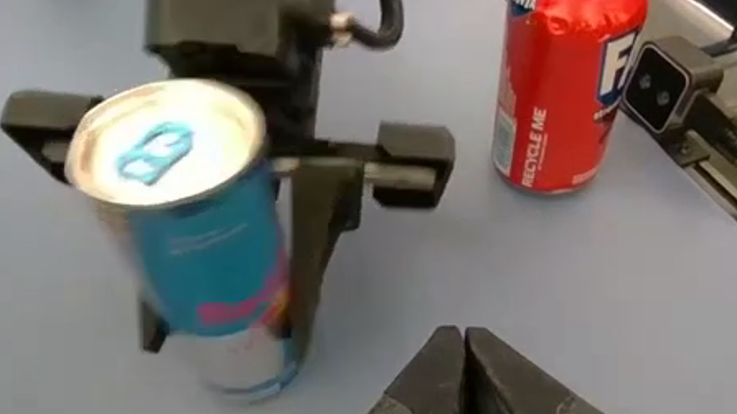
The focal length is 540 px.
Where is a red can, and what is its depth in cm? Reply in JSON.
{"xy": [577, 9], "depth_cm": 23.2}
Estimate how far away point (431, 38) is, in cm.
42.9
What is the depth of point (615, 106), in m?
0.275
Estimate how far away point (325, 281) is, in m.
0.283
